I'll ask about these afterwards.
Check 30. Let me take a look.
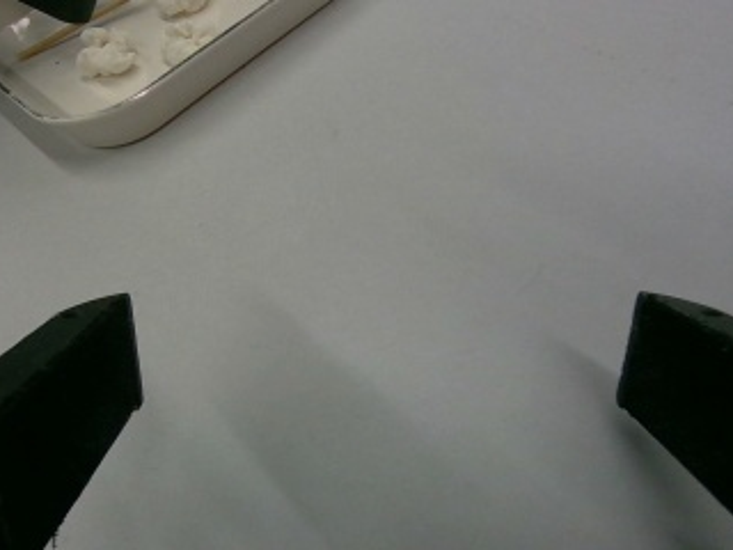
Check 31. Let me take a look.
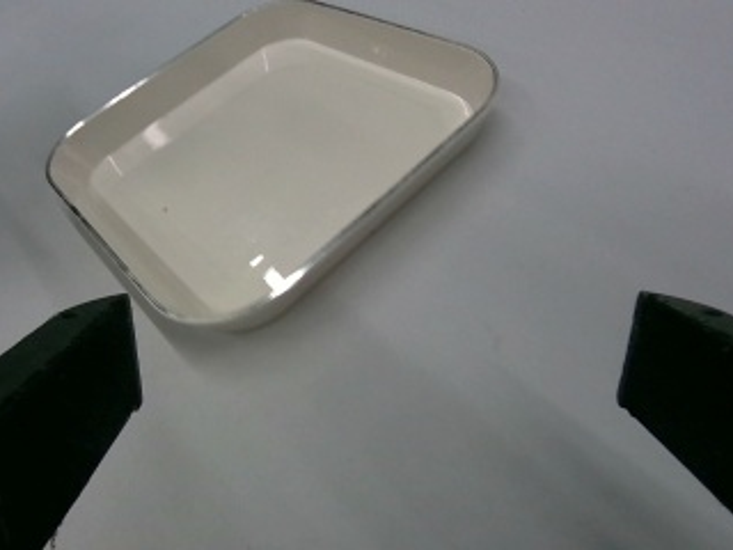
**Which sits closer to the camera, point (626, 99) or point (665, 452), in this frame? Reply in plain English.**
Point (665, 452) sits closer.

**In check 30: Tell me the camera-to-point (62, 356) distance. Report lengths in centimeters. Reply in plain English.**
It's 6.5 cm away.

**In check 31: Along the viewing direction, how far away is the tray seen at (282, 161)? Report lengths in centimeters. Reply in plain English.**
Around 20.1 cm.

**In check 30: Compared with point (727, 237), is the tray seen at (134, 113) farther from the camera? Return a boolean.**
True

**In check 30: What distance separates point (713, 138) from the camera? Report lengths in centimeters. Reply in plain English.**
14.0 cm, roughly.

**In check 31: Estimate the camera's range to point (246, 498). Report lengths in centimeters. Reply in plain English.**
Roughly 12.7 cm from the viewpoint.

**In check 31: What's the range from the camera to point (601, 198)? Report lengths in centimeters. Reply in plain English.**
It's roughly 16.6 cm from the lens.

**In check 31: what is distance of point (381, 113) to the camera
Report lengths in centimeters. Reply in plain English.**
Looks like 20.8 cm.

